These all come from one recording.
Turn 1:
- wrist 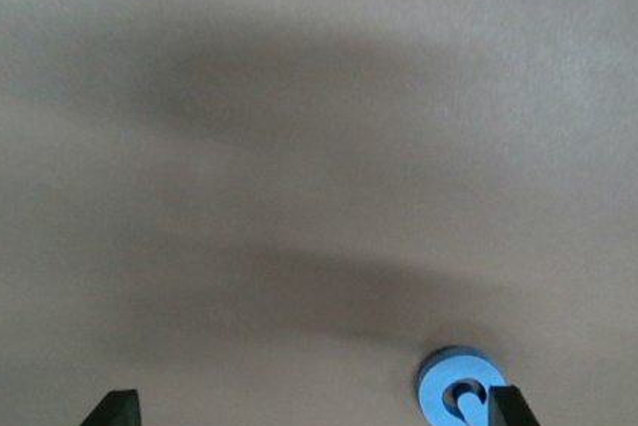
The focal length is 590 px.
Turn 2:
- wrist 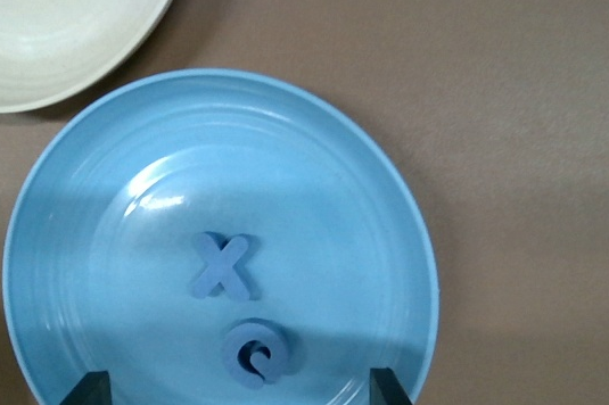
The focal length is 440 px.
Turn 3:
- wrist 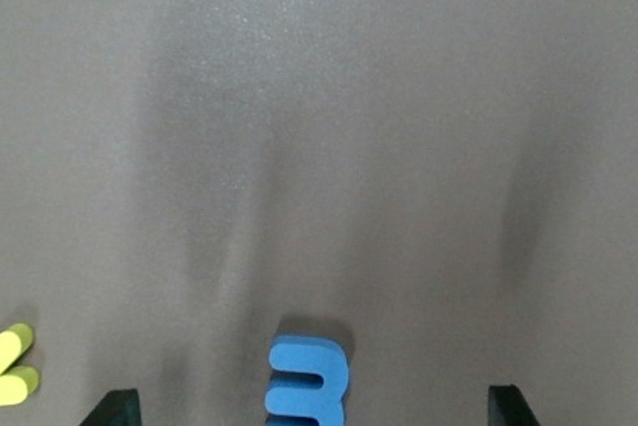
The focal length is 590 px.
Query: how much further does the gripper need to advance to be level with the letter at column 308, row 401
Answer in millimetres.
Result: 10 mm
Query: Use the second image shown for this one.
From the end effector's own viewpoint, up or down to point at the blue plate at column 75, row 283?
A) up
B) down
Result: A
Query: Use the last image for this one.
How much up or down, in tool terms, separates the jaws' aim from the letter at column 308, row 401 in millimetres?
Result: Down by 7 mm
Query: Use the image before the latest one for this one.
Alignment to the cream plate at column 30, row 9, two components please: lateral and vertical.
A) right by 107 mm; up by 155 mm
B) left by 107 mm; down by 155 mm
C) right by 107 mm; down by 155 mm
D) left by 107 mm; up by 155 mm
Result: D
